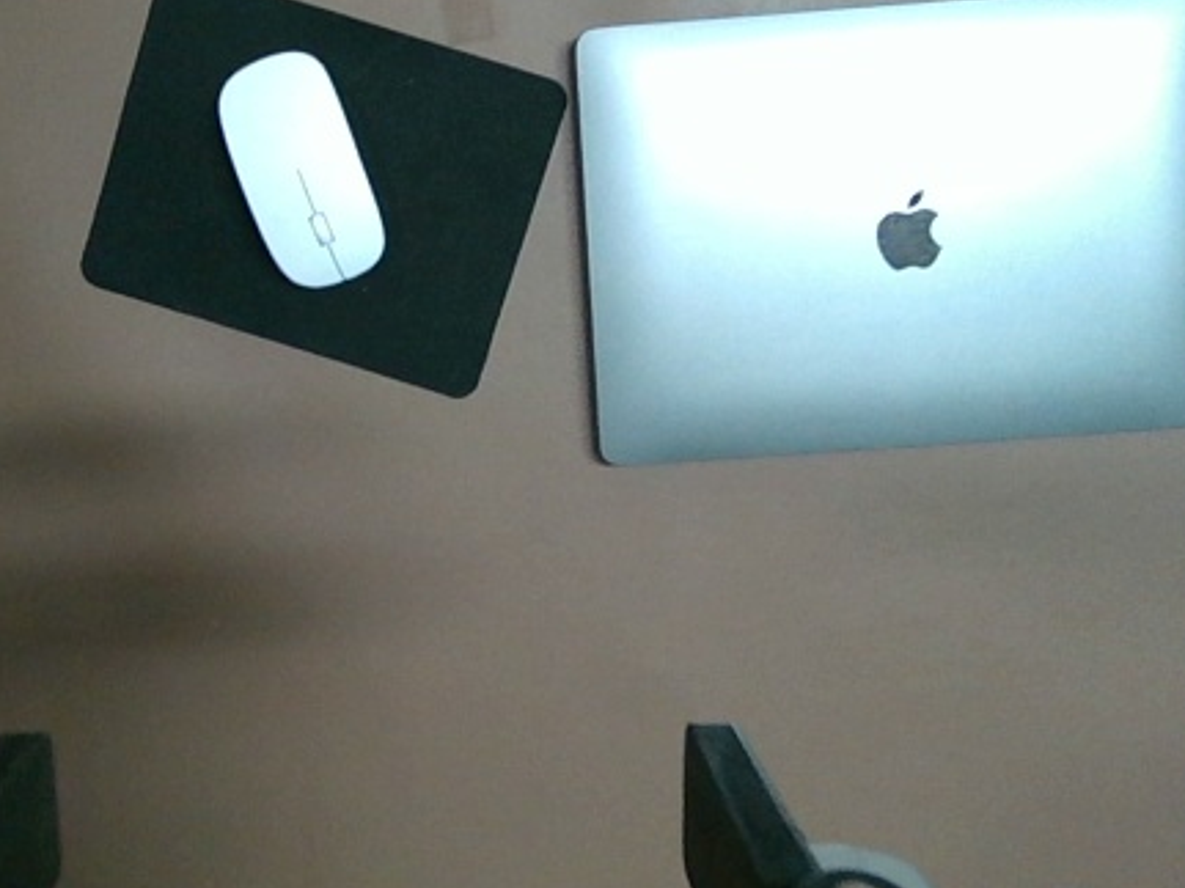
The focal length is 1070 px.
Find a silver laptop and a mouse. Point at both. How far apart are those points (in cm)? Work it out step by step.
Silver laptop: pixel (908, 226), depth: about 50.7 cm
Mouse: pixel (284, 125), depth: about 49.8 cm
Gap across the image: about 30.0 cm
Depth gap = 50.7 - 49.8 = 0.9 cm
Distance = sqrt(gap across the image^2 + depth gap^2) = sqrt(30.0^2 + 0.9^2) = 30.0 cm
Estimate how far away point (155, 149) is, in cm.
52.1
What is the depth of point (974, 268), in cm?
50.8
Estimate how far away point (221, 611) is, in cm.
55.1
